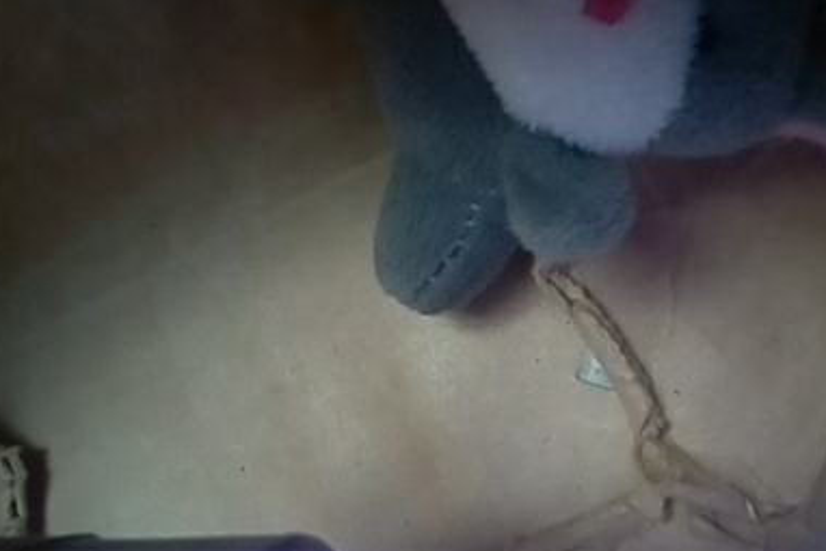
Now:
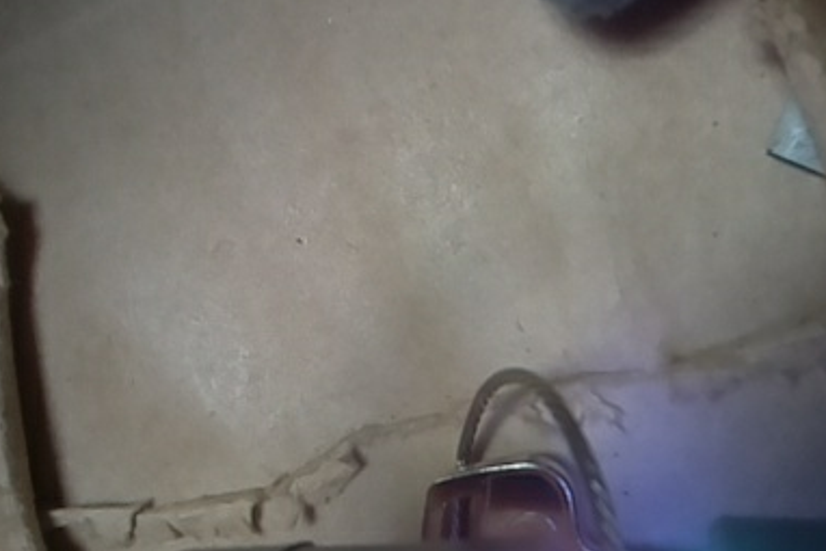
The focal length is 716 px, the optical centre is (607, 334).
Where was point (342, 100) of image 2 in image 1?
[271, 364]
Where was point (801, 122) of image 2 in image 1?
[594, 355]
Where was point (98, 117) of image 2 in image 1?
[93, 385]
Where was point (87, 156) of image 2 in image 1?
[85, 413]
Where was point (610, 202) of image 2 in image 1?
[466, 423]
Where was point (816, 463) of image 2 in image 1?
out of view
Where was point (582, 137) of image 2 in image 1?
[443, 378]
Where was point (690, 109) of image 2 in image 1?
[518, 352]
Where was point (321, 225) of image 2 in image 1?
[258, 456]
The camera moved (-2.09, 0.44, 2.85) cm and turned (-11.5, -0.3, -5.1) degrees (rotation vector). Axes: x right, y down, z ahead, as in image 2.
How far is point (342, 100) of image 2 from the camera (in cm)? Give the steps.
In image 1: (271, 364)
Lens distortion: small
Without the rotation = (271, 364) rotated by (11.5, 0.3, 5.1) degrees = (275, 189)
Disparity in y = 189 − 100 = 89 px
Pixels from centre = 189 − 334 = -145 px
Depth = (focal length × move down − pixels from centre × move ahead) / disparity = (716 × 0.44 − (-145) × 2.85) / 89 = (315.04 − (-413.25)) / 89 = 728.29 / 89 = 8.2 cm
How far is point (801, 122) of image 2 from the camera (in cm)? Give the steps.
In image 1: (594, 355)
Lens distortion: small
Without the rotation = (594, 355) rotated by (11.5, 0.3, 5.1) degrees = (602, 209)
Disparity in x = 602 − 801 = -199 px
Pixels from centre = 602 − 607 = -5 px
Depth = (focal length × move right − pixels from centre × move ahead) / disparity = (716 × (-2.09) − (-5) × 2.85) / (-199) = (-1496.44 − (-14.25)) / (-199) = -1482.19 / (-199) = 7.4 cm
